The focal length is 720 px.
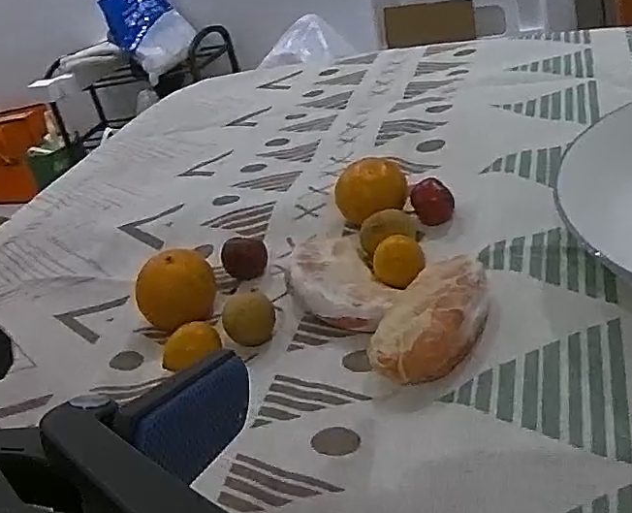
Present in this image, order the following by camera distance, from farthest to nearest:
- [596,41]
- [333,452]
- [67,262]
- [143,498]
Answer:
[596,41], [67,262], [333,452], [143,498]

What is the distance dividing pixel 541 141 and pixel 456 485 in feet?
0.830

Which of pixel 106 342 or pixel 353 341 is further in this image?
pixel 106 342

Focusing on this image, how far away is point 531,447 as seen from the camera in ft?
0.801

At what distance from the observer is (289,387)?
311 millimetres

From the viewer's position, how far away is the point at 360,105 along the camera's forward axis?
1.862 ft

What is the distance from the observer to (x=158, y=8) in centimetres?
207.7

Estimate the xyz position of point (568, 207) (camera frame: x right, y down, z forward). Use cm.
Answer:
(10.9, -2.1, 30.0)

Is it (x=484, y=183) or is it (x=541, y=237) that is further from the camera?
(x=484, y=183)

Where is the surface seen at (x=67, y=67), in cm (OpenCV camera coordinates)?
(-81.2, -57.0, 215.9)

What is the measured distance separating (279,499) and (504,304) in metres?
0.130

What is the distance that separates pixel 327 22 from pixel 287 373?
70.90 inches

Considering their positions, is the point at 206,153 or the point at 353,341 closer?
the point at 353,341

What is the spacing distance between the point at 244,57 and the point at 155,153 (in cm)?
162.8

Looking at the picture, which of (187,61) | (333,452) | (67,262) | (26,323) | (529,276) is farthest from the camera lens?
(187,61)

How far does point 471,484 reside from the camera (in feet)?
0.784

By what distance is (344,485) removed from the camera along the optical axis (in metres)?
0.255

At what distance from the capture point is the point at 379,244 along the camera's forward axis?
1.186 feet

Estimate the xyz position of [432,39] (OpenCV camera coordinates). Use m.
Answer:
(0.300, -0.574, 1.838)

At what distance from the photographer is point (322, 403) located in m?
0.296

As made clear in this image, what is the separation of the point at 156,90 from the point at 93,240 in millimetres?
1783

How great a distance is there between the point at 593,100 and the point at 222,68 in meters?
1.822

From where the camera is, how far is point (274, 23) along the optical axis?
204.1 centimetres
